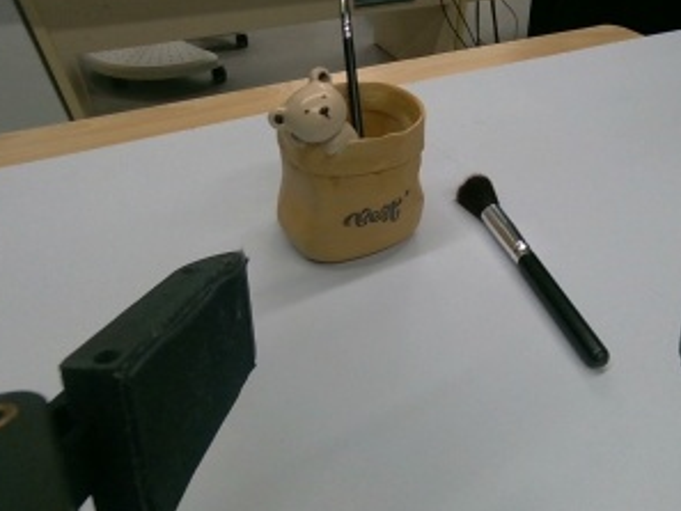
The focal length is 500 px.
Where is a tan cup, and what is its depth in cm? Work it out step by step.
Location: (351, 200)
Edges: (283, 171), (418, 171)
Span in pixels = 418 - 283 = 135 px
True span: about 7.1 cm
Distance from the camera = focal length * true span / span in pixels = 500 * 7.1 / 135 = 26.3 cm
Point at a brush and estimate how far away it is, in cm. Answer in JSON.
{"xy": [478, 198], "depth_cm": 31.8}
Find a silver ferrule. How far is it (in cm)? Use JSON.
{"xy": [501, 228], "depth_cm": 30.0}
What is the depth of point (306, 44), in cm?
211.8
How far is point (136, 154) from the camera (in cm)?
35.7
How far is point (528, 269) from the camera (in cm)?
27.6
